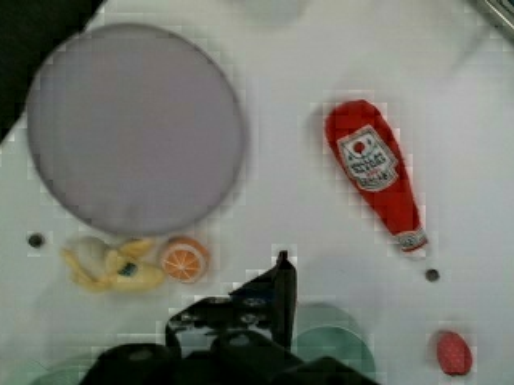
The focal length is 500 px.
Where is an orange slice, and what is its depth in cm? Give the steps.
Location: (183, 254)
Edges: (167, 247), (203, 274)
Span in pixels = sqrt((203 - 167)^2 + (274 - 247)^2) = 45 px
True span: about 5.0 cm
Depth = focal length * true span / span in pixels = 500 * 5.0 / 45 = 55.6 cm
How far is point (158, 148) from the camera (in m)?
0.561
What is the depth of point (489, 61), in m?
0.582
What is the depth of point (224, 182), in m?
0.564
